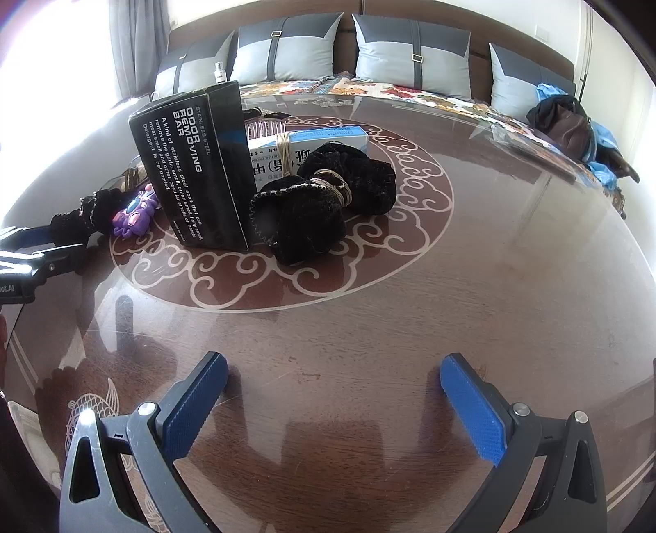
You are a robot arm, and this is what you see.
### What's the depth to the blue-and-white carton at x=320, y=143?
around 16.9 cm

### How far away does the box at x=192, y=172 sit from the point where this was shot?
around 10.9 cm

### Check: the black velvet bow at x=323, y=201 nearer than 30 cm to camera?
yes

### Identify the one closer to the camera: the spot at pixel x=201, y=445 or the glossy brown table at x=471, y=287.
the spot at pixel x=201, y=445

